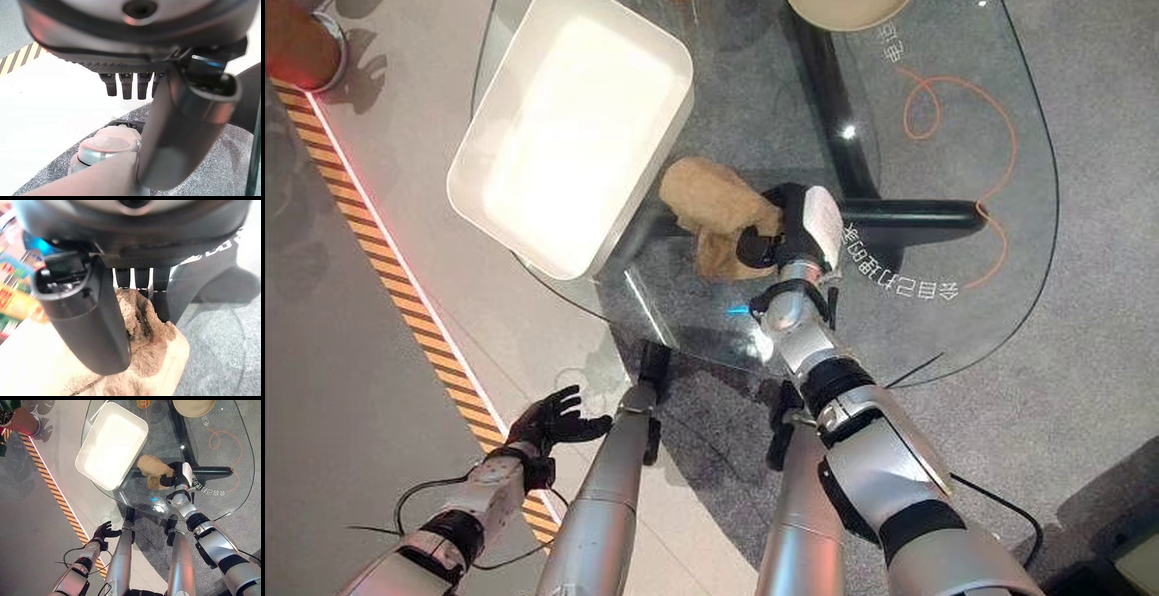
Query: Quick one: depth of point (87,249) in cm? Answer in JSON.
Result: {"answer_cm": 5.1}
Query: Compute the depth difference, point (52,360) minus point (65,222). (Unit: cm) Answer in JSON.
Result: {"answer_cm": 12.0}
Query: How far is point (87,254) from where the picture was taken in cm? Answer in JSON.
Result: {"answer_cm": 5.1}
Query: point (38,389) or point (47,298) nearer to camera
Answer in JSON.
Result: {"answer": "point (47,298)"}
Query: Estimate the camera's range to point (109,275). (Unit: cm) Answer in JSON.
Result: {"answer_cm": 6.4}
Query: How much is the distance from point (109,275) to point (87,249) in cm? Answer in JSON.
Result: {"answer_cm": 1.7}
